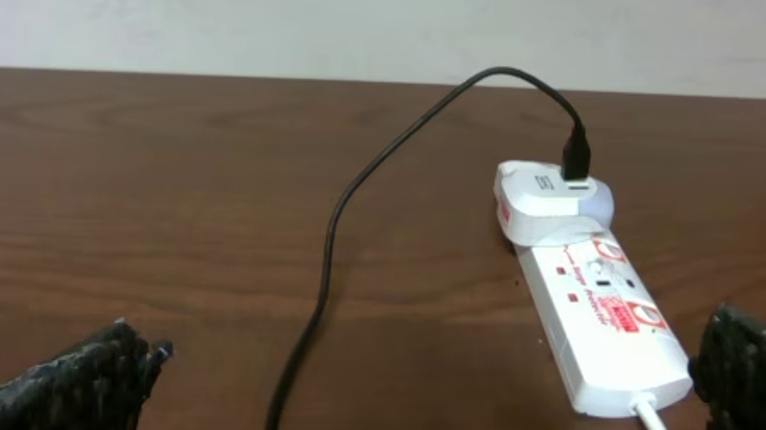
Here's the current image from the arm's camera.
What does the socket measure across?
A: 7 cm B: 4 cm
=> A
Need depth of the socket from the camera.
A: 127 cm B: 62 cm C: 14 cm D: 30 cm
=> D
